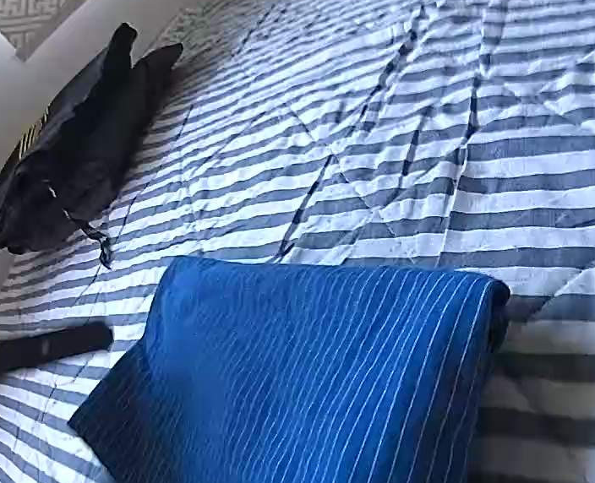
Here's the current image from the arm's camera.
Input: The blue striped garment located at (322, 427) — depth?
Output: 14.7 centimetres
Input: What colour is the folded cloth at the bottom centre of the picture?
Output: The folded cloth is blue.
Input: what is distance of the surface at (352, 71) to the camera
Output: 37.3 centimetres
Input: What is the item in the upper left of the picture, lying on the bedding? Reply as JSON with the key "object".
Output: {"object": "crumpled black fabric item with a drawstring"}
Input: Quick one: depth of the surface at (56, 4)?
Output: 80.7 centimetres
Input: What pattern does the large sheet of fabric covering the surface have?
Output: It has alternating white and grey stripes.
